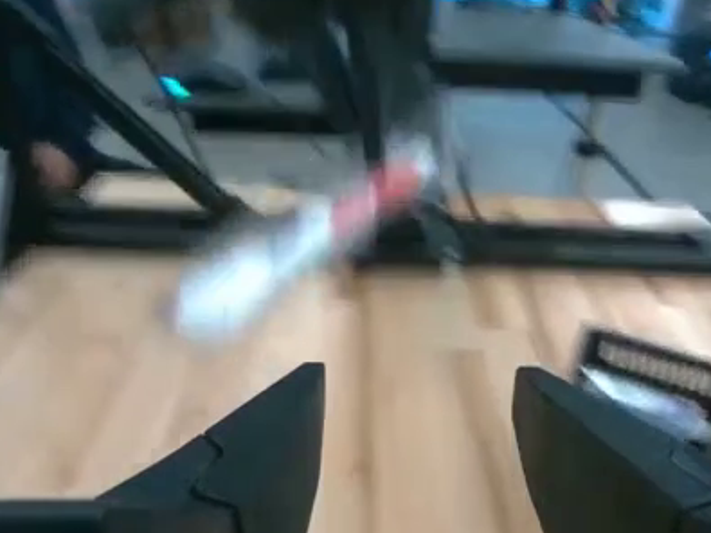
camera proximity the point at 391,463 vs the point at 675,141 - the point at 391,463
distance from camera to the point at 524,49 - 85.9cm
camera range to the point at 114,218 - 61.5cm
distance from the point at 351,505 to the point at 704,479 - 31.2cm
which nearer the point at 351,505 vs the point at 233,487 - the point at 233,487
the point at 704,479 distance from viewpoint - 6.2cm
